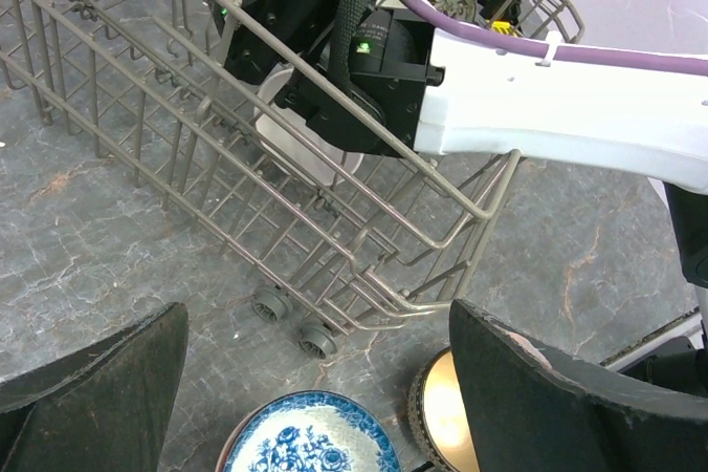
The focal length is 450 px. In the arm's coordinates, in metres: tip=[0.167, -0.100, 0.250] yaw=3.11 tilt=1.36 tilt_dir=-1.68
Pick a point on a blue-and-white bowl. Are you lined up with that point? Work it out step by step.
Blue-and-white bowl: at (313, 455)
Where the gripper would land, going straight down: (213, 408)
Error right in the picture ≈ 0.066 m
Error up in the picture ≈ -0.036 m
Picture right, in the arm's axes = (cos(yaw), sin(yaw)) = (cos(3.11), sin(3.11)) = (-1.000, 0.032)
Picture up, in the arm's axes = (-sin(yaw), cos(yaw)) = (-0.032, -1.000)
Move = error right * picture right + error up * picture up = 0.066 * (-1.000, 0.032) + (-0.036) * (-0.032, -1.000) = (-0.065, 0.038) m
New position = tip + move = (0.167, -0.100) + (-0.065, 0.038) = (0.102, -0.062) m
Distance to move = sqrt((-0.065)^2 + 0.038^2) = 0.075 m
Lined up (within 0.02 m)? 0.075 >= 0.02, so no
